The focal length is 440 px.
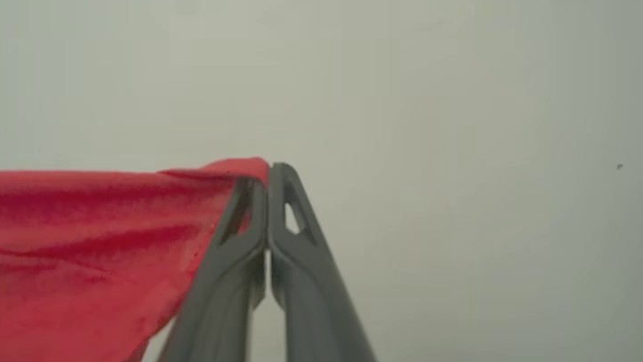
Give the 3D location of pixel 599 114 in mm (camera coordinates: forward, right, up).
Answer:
(465, 281, 68)

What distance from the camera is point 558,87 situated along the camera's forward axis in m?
0.464

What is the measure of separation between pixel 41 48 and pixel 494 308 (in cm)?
58.8

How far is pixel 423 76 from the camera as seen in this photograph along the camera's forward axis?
471 millimetres

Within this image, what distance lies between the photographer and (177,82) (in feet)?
1.564

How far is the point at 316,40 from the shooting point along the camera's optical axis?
1.532 feet

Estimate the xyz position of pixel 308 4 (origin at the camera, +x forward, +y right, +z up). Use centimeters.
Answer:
(46.2, -1.4, 18.8)

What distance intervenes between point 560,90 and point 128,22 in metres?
0.464

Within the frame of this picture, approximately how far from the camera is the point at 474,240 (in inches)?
19.29

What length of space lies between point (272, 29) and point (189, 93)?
115mm

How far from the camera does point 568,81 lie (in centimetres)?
46.2

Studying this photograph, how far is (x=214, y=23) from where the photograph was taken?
1.532 ft

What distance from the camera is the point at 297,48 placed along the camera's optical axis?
1.535 ft

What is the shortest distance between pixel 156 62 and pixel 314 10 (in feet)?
0.601

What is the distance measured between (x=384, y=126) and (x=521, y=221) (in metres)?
0.178

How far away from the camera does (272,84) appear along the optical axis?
1.556ft

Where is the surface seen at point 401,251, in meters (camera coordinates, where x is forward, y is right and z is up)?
(0.494, 0.086, -0.077)
